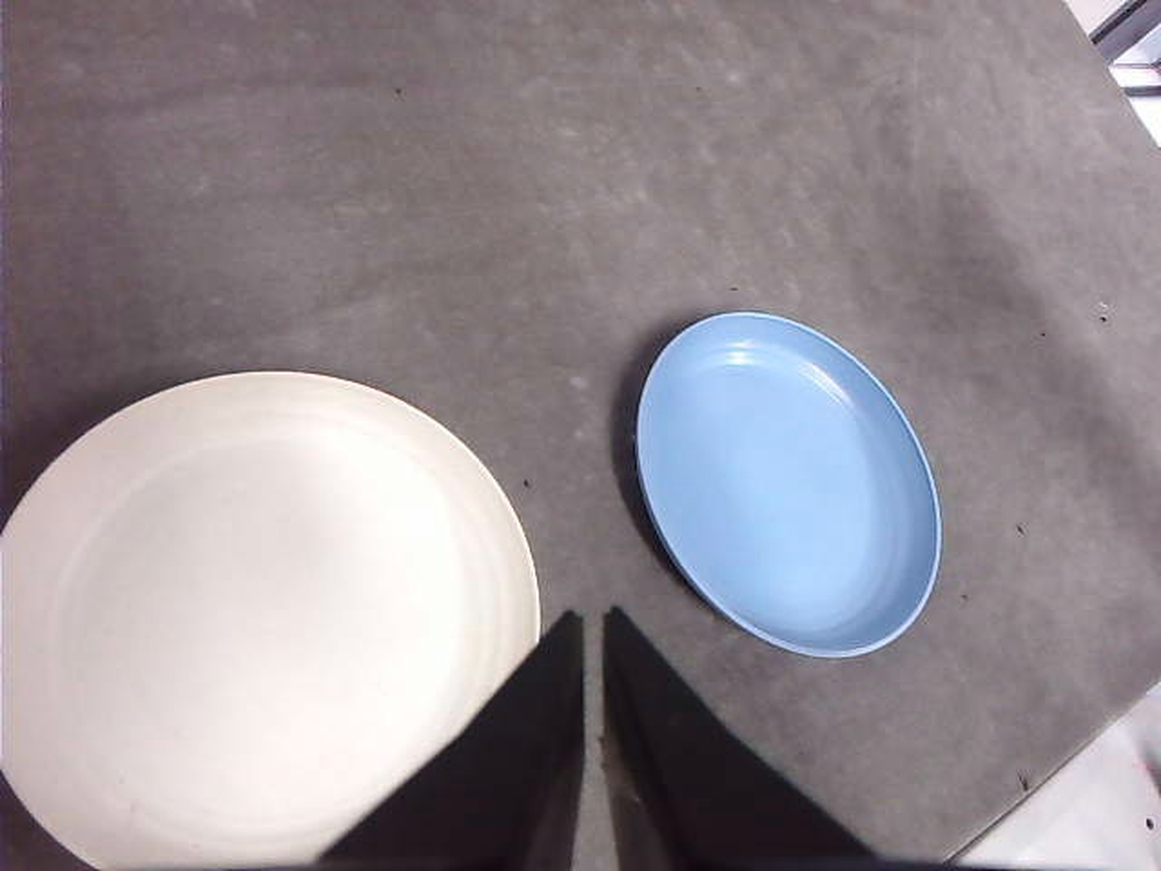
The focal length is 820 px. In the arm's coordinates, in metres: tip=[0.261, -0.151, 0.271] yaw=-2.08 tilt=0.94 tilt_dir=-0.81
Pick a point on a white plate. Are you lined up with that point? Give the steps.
White plate: at (273, 579)
Spot straight below the gripper: (357, 807)
Error right in the image ≈ -0.047 m
Error up in the image ≈ 0.084 m
Image right, in the arm's axes = (cos(yaw), sin(yaw)) = (cos(-2.08), sin(-2.08)) = (-0.487, -0.873)
Image up, in the arm's axes = (-sin(yaw), cos(yaw)) = (0.873, -0.487)
Move = error right × image right + error up × image up = -0.047 × (-0.487, -0.873) + 0.084 × (0.873, -0.487) = (0.096, 0.000) m
Goal = tip + move = (0.261, -0.151) + (0.096, 0.000) = (0.357, -0.151) m
Length of the move = √(0.096² + 0.000²) = 0.096 m
Lined up (within 0.02 m)? 0.096 ≥ 0.02, so no
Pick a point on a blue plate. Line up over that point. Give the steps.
Blue plate: at (788, 481)
Spot straight below the gripper: (357, 807)
Error right in the image ≈ 0.217 m
Error up in the image ≈ 0.177 m
Image right, in the arm's axes = (cos(yaw), sin(yaw)) = (cos(-2.08), sin(-2.08)) = (-0.487, -0.873)
Image up, in the arm's axes = (-sin(yaw), cos(yaw)) = (0.873, -0.487)
Move = error right × image right + error up × image up = 0.217 × (-0.487, -0.873) + 0.177 × (0.873, -0.487) = (0.049, -0.276) m
Goal = tip + move = (0.261, -0.151) + (0.049, -0.276) = (0.310, -0.427) m
Length of the move = √(0.049² + (-0.276)²) = 0.280 m
Lined up before the move (within 0.02 m)? 0.280 ≥ 0.02, so no
